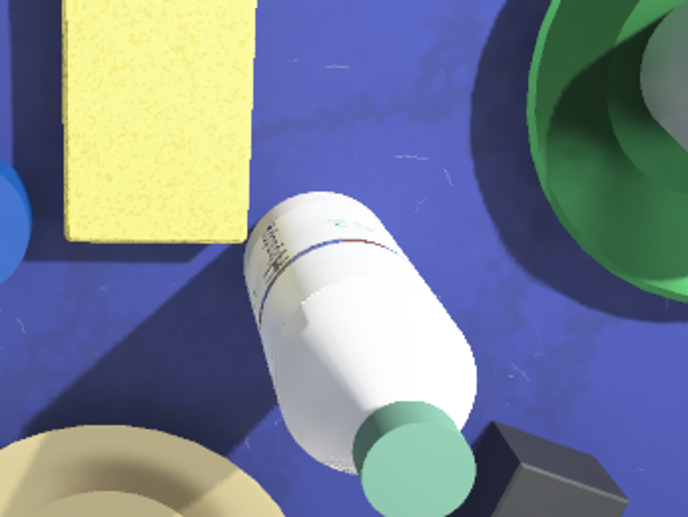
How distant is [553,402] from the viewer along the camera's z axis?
1.601 ft

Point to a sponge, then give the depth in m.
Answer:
(158, 94), 0.384 m

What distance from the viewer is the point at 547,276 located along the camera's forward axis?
468 mm

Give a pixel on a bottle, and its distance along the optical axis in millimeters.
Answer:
[361,354], 315 millimeters

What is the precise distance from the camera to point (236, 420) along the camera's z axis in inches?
18.30

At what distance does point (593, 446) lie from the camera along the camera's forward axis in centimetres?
49.9
